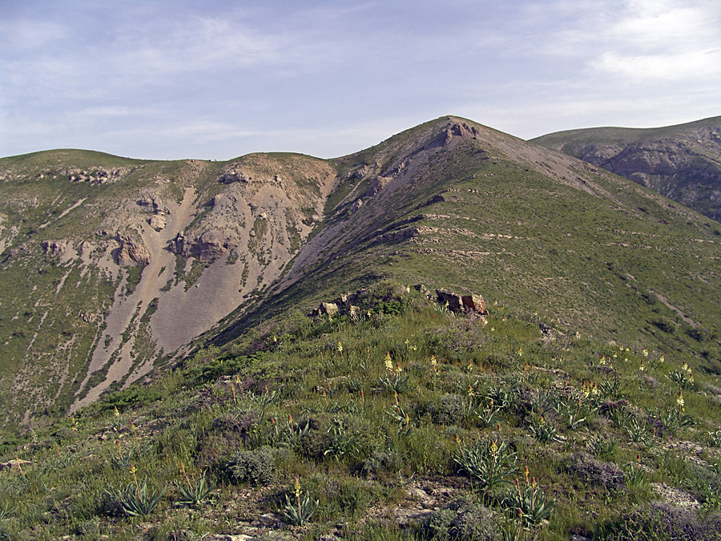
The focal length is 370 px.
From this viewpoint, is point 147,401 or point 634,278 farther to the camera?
point 634,278

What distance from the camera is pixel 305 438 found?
5.51m

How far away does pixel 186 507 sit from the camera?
451cm

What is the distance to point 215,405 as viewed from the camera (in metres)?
7.42

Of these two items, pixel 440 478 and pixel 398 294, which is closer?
pixel 440 478

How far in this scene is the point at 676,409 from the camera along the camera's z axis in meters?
6.71

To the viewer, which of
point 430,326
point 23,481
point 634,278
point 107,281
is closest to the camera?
point 23,481

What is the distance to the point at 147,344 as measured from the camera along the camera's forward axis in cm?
6731

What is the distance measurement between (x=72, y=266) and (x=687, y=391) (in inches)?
3884

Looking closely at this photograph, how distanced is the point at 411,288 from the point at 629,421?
372 inches

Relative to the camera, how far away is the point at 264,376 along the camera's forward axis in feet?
28.5

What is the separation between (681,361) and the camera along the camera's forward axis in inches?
1141

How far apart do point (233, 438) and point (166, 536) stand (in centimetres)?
179

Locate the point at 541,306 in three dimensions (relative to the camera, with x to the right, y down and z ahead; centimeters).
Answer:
(1447, 287, 2942)

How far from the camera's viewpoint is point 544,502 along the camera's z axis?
4164 mm

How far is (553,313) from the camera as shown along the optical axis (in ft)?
93.2

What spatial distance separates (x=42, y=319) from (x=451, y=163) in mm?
83329

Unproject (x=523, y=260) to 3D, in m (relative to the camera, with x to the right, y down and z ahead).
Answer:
(17.03, -1.00, 38.56)

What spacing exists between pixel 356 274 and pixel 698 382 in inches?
1047

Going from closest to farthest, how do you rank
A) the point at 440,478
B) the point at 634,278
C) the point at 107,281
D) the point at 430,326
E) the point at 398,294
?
the point at 440,478
the point at 430,326
the point at 398,294
the point at 634,278
the point at 107,281

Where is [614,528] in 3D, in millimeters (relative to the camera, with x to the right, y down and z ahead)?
(2639, 2685, 3842)

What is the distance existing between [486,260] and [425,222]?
32.0ft

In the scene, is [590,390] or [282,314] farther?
[282,314]
